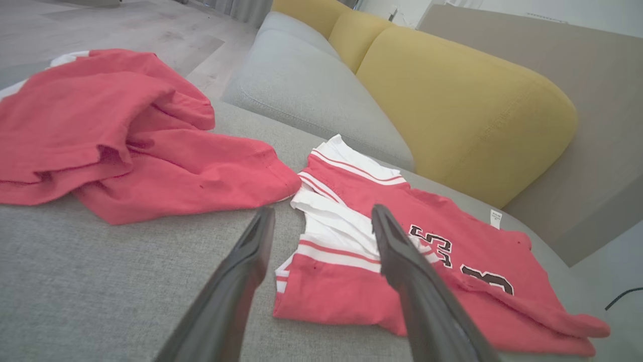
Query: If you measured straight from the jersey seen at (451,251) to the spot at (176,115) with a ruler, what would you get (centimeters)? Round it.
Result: About 35 cm.
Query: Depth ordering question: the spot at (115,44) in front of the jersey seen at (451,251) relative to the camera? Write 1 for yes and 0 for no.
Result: 0
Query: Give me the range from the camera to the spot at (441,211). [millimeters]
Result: 379 mm or so.
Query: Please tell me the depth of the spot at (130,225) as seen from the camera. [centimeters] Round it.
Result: Around 17 cm.
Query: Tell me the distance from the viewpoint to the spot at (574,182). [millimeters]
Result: Roughly 659 mm from the viewpoint.
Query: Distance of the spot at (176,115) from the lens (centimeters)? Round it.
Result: Maybe 23 cm.
